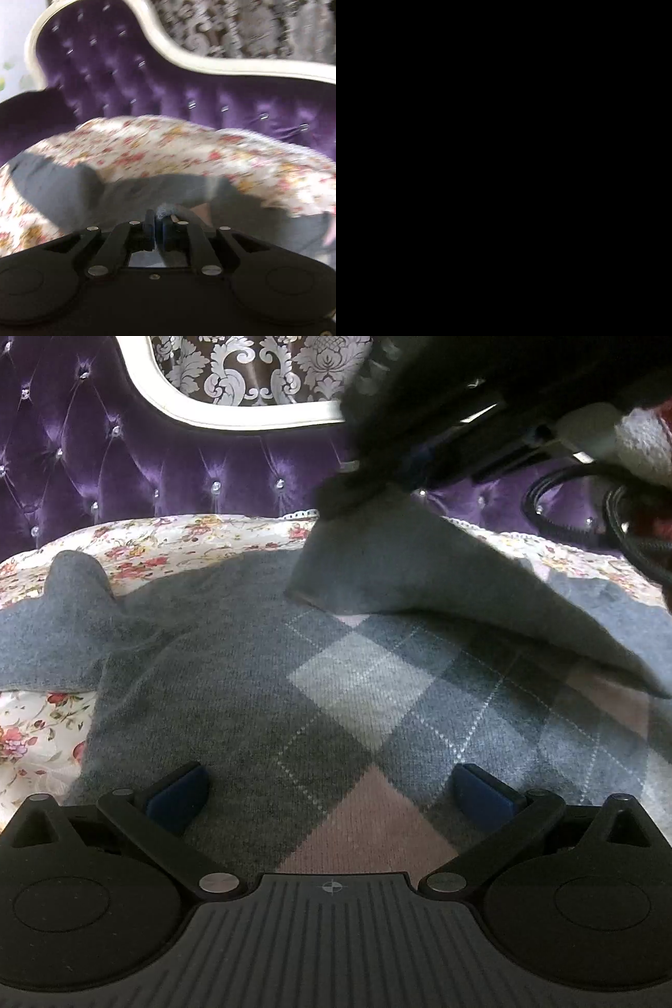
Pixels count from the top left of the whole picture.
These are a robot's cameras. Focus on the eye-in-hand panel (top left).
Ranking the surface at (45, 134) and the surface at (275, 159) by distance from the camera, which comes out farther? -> That would be the surface at (45, 134).
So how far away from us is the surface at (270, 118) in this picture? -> Depth: 34.7 centimetres.
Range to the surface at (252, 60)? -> Looks like 34.5 centimetres.
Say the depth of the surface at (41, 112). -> I'd estimate 49.3 centimetres.
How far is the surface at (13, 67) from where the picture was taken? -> Its depth is about 49.3 centimetres.
